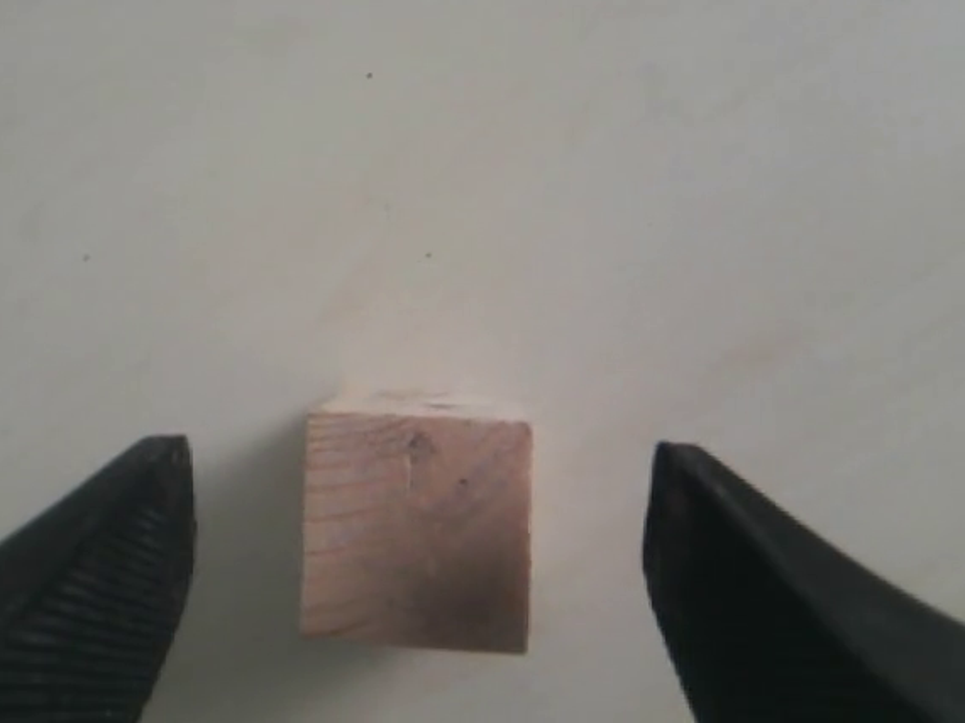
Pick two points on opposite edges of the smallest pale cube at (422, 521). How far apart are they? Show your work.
Physical span ≈ 3.7 cm
Edge pixels: (303, 518), (528, 525)
Apparent span = √((528 − 303)² + (525 − 518)²) = 225 px
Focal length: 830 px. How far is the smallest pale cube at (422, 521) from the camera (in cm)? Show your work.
Depth = focal length × physical span / apparent span = 830 × 3.7 / 225 = 13.6 cm
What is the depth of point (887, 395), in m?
0.173
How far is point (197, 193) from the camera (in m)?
0.184
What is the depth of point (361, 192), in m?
0.182
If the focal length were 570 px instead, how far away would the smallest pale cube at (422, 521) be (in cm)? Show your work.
Depth = focal length × physical span / apparent span = 570 × 3.7 / 225 = 9.4 cm
